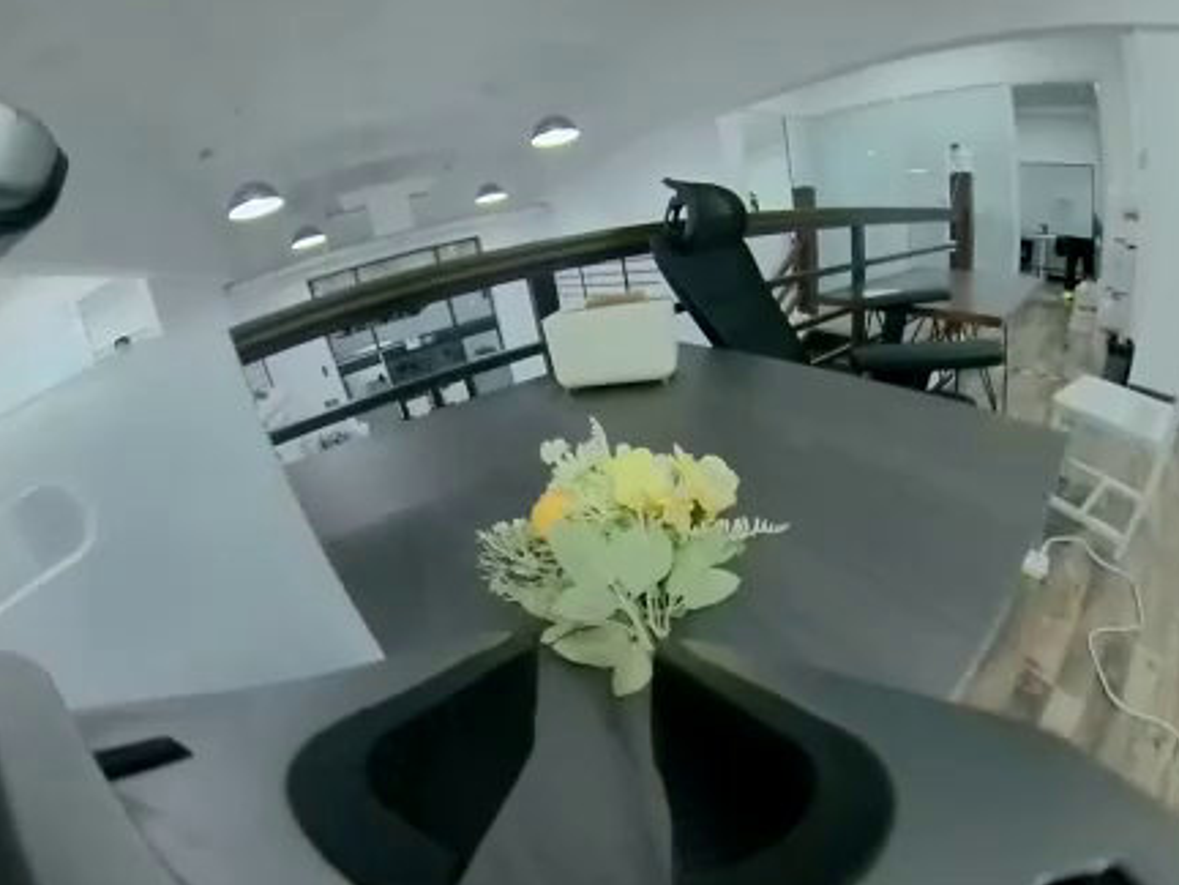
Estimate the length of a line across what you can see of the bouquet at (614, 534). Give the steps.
Real size ≈ 13.7 cm
Endpoints: (549, 474), (697, 611)
Size in the image = sqrt((697 - 549)^2 + (611 - 474)^2) = 202 px
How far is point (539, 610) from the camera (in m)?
0.27
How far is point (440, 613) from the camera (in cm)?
29.3
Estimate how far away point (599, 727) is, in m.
0.20
